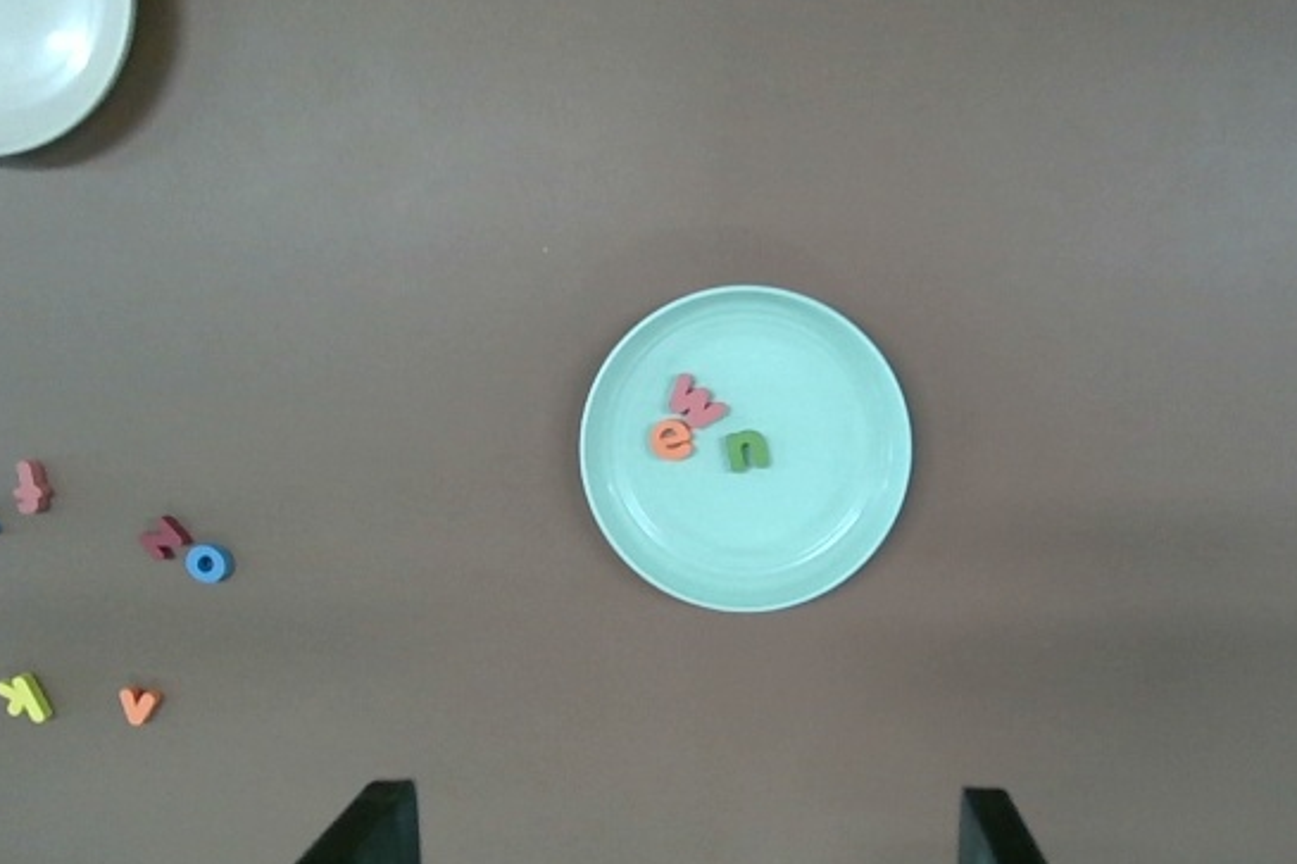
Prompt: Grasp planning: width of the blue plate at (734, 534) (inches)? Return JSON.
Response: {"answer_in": 8}

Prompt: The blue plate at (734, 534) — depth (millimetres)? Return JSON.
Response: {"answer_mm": 582}

